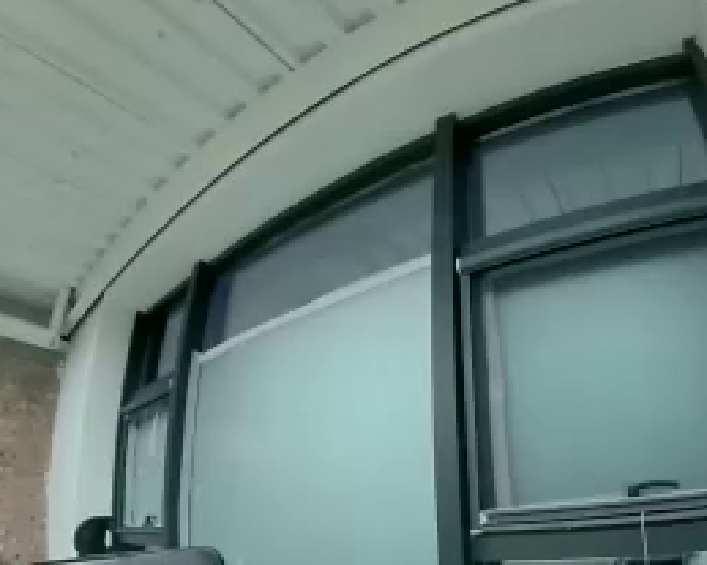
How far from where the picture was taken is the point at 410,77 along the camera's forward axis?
161.7 cm

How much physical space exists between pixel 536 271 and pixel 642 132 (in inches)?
26.04

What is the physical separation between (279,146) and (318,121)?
0.23 m

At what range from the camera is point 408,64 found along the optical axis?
1.59 m

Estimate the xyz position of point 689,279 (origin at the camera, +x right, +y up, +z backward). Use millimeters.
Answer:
(845, 71, -867)

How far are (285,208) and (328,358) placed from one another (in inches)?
38.27

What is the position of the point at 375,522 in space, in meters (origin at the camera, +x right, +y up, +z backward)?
(0.028, -0.730, -1.162)

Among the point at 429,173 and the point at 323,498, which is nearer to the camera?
the point at 323,498

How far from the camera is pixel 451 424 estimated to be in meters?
1.02

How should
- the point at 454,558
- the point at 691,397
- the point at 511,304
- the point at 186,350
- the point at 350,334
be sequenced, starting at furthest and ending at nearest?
1. the point at 186,350
2. the point at 350,334
3. the point at 511,304
4. the point at 454,558
5. the point at 691,397

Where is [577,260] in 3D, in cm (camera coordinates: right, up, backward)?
(63.5, 9.8, -112.4)

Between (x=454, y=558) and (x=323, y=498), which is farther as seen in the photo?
(x=323, y=498)

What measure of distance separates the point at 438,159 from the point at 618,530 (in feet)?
4.52

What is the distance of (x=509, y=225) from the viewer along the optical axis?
1415mm

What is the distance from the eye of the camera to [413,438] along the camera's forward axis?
3.930 feet

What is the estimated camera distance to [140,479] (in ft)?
7.99

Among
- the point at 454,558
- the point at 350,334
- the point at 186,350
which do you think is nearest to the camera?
the point at 454,558

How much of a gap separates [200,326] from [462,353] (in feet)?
6.05

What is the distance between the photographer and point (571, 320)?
104.4 cm

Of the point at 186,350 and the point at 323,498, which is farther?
the point at 186,350

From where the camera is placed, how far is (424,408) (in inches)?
47.90

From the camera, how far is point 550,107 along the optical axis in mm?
1520

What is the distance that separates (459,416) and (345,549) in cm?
63.6
